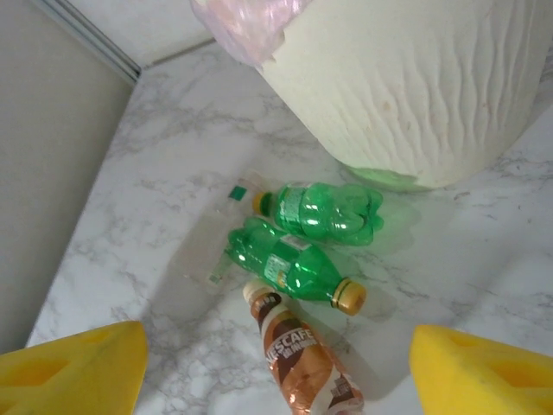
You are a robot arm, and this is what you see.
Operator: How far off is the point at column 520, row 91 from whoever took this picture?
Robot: I'd say 26.1 centimetres.
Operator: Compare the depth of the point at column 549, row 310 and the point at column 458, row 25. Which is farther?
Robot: My answer is the point at column 549, row 310.
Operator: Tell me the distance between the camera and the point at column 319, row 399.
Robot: About 26.3 centimetres from the camera.
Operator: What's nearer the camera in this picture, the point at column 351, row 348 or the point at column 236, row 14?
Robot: It looks like the point at column 236, row 14 is nearer.
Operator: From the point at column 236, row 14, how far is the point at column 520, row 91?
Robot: About 22.5 centimetres, straight-line.
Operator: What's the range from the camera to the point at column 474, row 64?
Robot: Depth: 21.1 centimetres.
